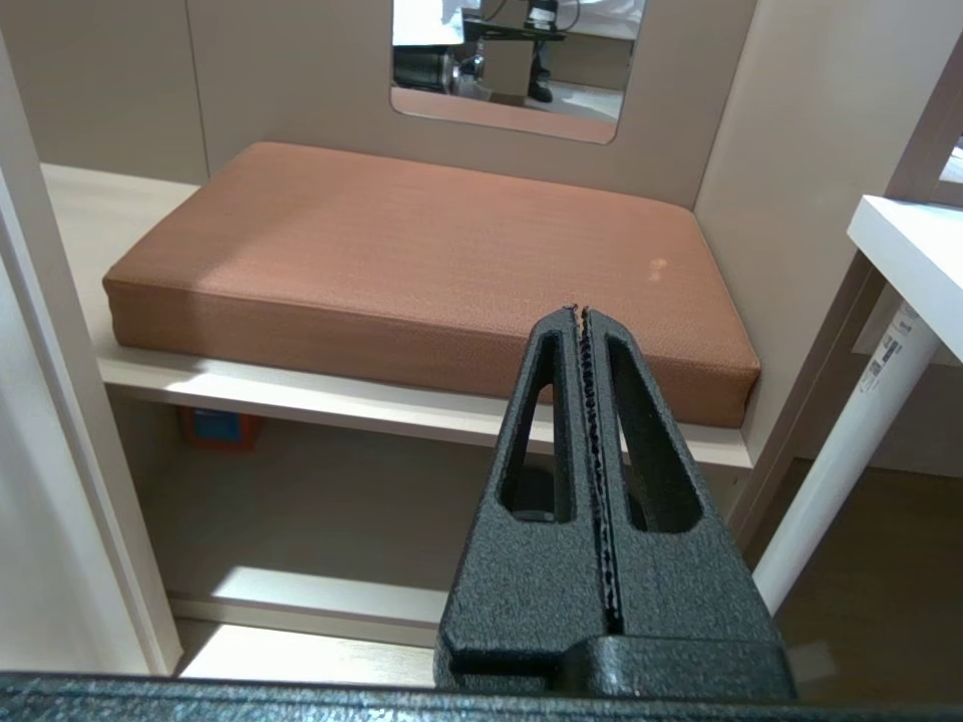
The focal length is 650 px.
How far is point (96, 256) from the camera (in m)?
0.814
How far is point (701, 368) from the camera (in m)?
0.682
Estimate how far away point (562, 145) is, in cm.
98.8
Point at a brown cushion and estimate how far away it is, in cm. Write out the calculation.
Location: (433, 240)
Opposite edges: (144, 236), (740, 320)
Size in pixels = √((740 − 144)² + (320 − 236)²) = 602 px
Physical size ≈ 66.7 cm
Distance from the camera = focal length × physical size ÷ size in pixels = 650 × 66.7 ÷ 602 = 72.0 cm
